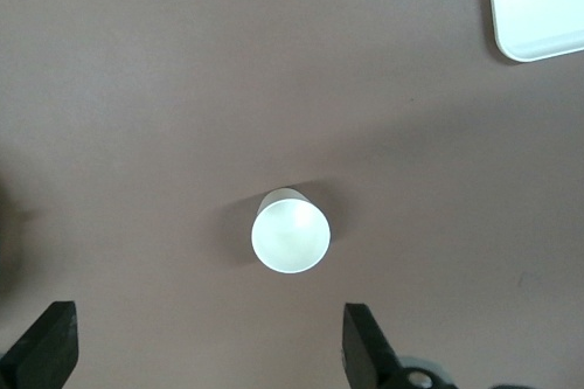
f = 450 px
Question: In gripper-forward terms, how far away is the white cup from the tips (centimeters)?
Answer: Around 27.8 centimetres to go.

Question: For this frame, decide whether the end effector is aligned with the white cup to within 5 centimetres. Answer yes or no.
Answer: no

